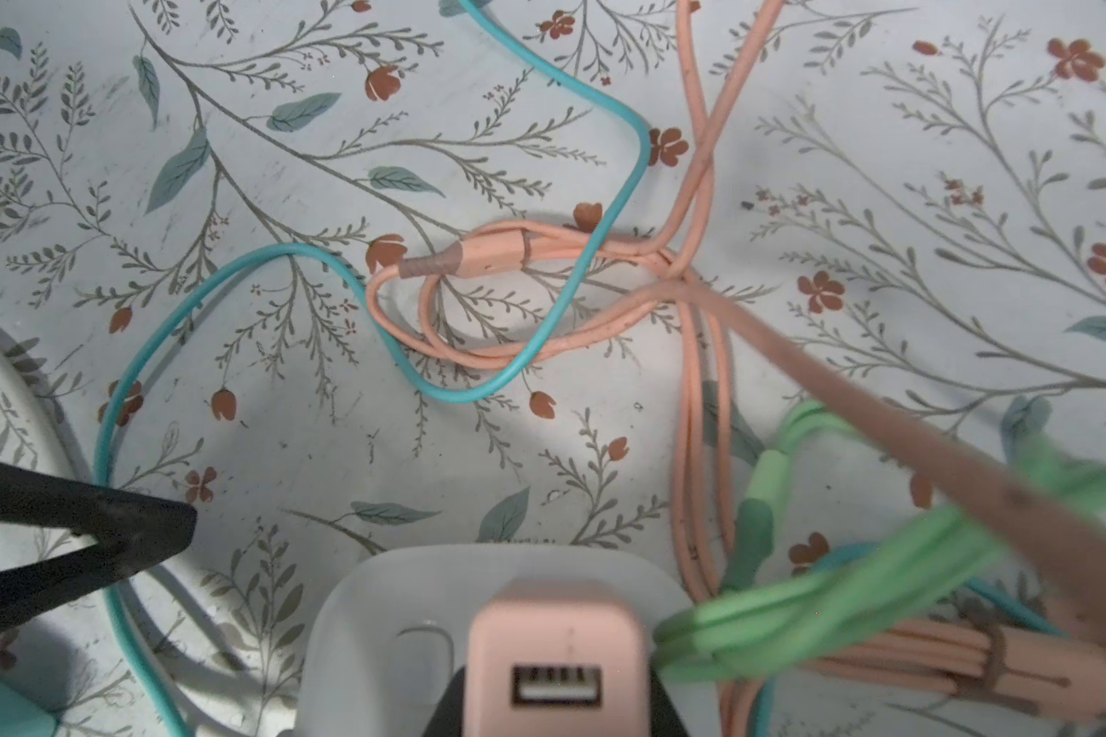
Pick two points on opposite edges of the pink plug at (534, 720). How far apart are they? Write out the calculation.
Real size ≈ 2.5 cm
Edges: (463, 720), (649, 720)
Apparent size = 649 − 463 = 186 px
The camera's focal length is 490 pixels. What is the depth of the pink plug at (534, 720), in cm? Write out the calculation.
Depth = focal length × real size ÷ apparent size = 490 × 2.5 ÷ 186 = 6.6 cm
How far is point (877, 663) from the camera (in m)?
0.130
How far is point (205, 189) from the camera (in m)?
0.192
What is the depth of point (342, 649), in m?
0.115
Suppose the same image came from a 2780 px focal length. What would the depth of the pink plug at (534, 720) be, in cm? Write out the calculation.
Depth = focal length × real size ÷ apparent size = 2780 × 2.5 ÷ 186 = 37.4 cm
